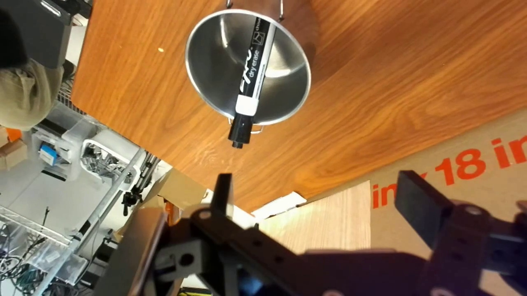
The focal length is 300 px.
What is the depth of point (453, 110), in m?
0.270
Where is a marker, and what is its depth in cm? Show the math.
Location: (258, 52)
Edge pixels: (241, 81), (262, 86)
Apparent size = √((262 - 241)² + (86 - 81)²) = 22 px
Actual size ≈ 1.7 cm
Distance from the camera = focal length · actual size / apparent size = 300 · 1.7 / 22 = 23.2 cm
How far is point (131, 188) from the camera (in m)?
1.654
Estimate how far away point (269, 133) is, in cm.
35.8
